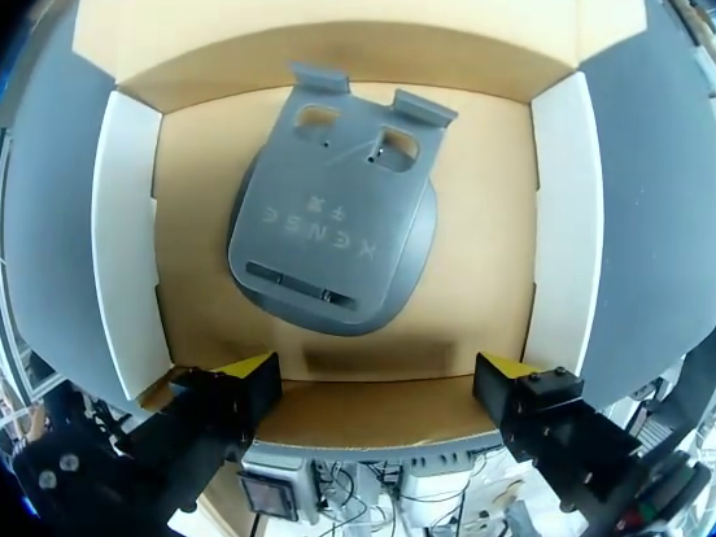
closer to viewer the surface at [457, 365] vs the grey phone stand at [332, 221]:
The grey phone stand at [332, 221]
depth reading for the surface at [298, 467]:
27 inches
depth to the surface at [298, 295]:
5 inches
the surface at [147, 306] depth (from camera):
5 inches
front-most of the surface at [232, 101], the surface at [519, 433]:
The surface at [519, 433]
